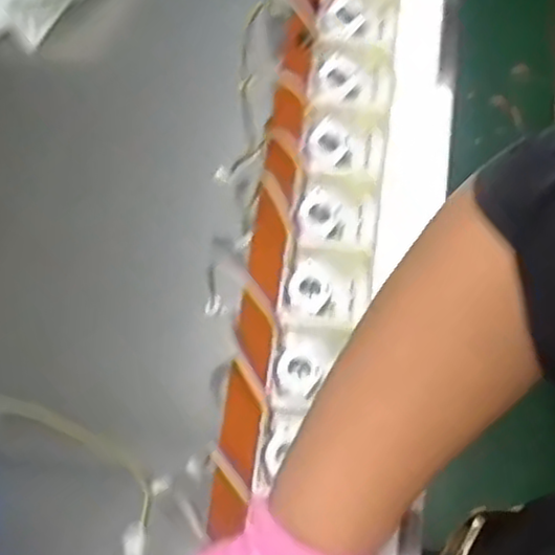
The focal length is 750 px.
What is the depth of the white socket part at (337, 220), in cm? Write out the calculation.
Edges: (296, 216), (368, 216)
Actual size ≈ 4.5 cm
Apparent size = 368 − 296 = 72 px
Distance from the camera = focal length × actual size ÷ apparent size = 750 × 4.5 ÷ 72 = 46.9 cm
